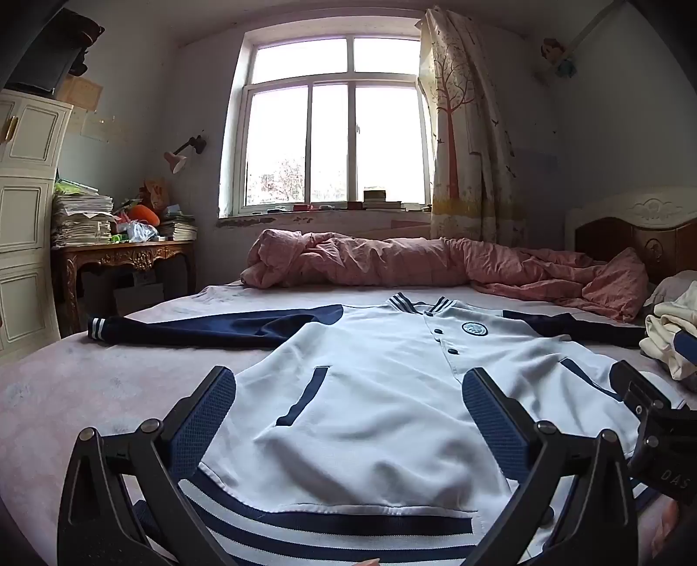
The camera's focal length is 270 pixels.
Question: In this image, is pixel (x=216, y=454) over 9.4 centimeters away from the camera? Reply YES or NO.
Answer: YES

